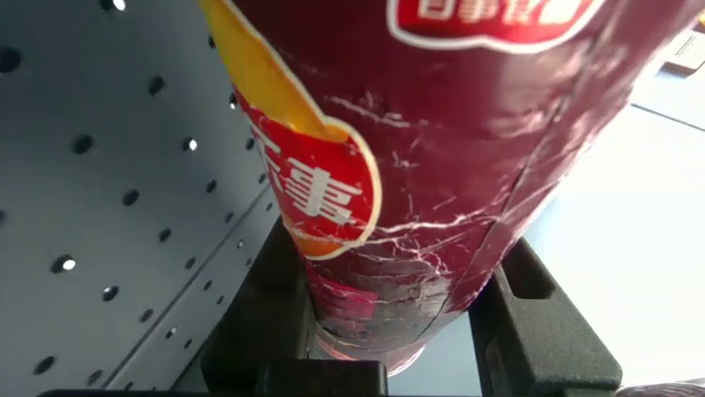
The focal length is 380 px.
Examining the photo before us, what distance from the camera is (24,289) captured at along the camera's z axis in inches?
3.42

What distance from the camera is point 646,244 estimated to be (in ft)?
0.813

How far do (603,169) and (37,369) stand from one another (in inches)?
13.27

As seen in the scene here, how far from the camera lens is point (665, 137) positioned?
306 millimetres

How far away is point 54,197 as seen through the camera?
8.3 cm

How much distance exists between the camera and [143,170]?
10.2 centimetres

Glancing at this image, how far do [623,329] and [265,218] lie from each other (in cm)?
21.6

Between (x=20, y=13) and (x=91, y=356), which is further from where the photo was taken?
(x=91, y=356)

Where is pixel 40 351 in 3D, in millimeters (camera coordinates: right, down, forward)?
(-82, 40, 99)

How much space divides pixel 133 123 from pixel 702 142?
0.408 meters

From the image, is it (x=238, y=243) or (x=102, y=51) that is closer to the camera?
(x=102, y=51)

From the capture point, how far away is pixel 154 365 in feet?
0.501

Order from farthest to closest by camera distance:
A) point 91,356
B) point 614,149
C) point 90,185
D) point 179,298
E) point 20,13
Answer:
1. point 614,149
2. point 179,298
3. point 91,356
4. point 90,185
5. point 20,13

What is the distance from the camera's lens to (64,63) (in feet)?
0.241

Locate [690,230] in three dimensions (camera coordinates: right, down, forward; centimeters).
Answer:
(23.6, 2.3, 25.6)

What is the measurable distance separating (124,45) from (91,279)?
0.063 meters

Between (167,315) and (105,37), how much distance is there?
0.105 m

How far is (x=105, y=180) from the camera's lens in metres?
0.093

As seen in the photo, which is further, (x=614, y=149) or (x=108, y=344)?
(x=614, y=149)

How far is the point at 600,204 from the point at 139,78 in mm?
288

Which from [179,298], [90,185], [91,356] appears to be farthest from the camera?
[179,298]

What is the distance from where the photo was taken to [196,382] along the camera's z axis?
7.37 inches

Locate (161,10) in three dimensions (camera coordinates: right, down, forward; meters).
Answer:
(-0.044, -0.043, 0.086)
